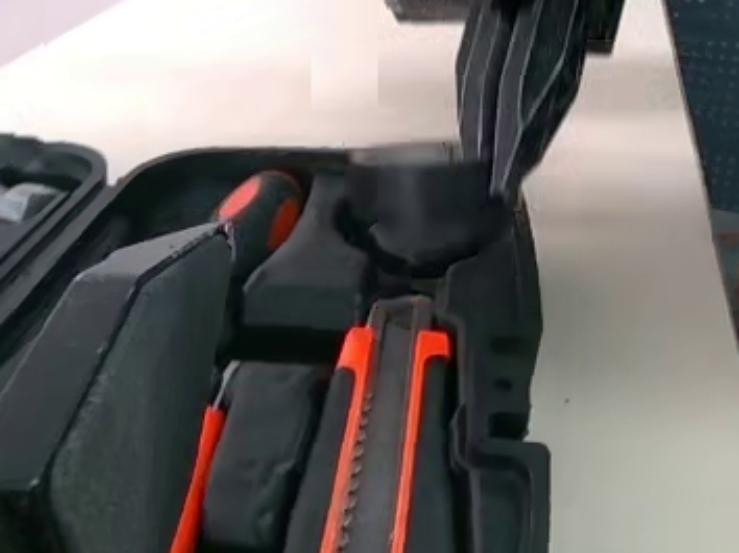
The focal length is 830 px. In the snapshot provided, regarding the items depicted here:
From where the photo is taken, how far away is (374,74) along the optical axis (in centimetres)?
44.1

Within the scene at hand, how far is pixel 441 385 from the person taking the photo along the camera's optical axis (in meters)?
0.201

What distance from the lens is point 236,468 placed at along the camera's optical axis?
0.604ft

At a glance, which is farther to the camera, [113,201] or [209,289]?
[113,201]

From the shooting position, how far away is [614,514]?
7.56 inches

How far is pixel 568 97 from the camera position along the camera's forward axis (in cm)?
21.9

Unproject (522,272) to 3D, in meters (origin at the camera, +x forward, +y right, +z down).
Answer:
(0.227, 0.042, -0.001)

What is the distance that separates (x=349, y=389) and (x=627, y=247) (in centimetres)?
13.2

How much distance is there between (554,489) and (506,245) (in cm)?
7.6

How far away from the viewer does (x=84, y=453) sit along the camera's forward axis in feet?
0.215

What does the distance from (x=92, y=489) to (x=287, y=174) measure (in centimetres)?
23.1

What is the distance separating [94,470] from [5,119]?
0.384 metres

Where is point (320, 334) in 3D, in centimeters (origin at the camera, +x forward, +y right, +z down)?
(22.8, -1.3, 1.6)

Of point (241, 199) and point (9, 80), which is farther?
point (9, 80)

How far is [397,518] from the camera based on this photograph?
168 mm

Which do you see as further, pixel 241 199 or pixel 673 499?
pixel 241 199

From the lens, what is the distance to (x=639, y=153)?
346mm

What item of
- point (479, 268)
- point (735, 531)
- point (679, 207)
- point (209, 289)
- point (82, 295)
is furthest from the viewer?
point (679, 207)

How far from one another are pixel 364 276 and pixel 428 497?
0.276 ft

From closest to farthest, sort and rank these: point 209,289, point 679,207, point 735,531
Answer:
point 209,289 < point 735,531 < point 679,207

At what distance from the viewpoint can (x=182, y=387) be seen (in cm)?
8.7

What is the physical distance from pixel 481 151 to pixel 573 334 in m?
0.063

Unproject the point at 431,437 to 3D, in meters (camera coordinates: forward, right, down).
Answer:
(0.187, 0.014, 0.036)
